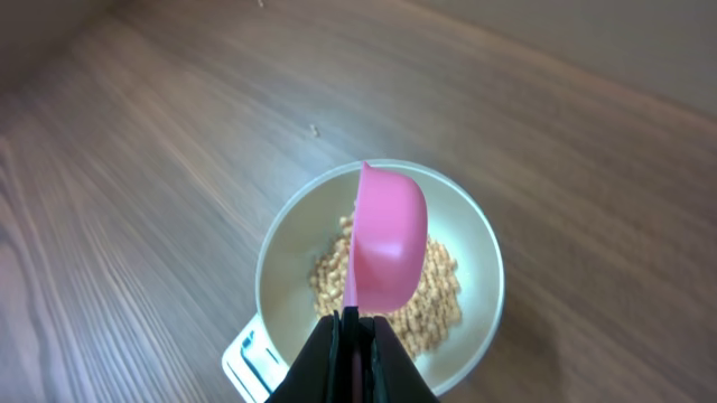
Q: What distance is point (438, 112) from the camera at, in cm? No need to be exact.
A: about 41 cm
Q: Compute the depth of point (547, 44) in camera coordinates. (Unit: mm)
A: about 415 mm
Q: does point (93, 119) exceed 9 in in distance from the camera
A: yes
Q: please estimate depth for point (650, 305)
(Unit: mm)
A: about 286 mm
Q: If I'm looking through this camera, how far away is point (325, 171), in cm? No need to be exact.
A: about 41 cm
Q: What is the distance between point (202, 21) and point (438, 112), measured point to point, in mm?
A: about 442 mm
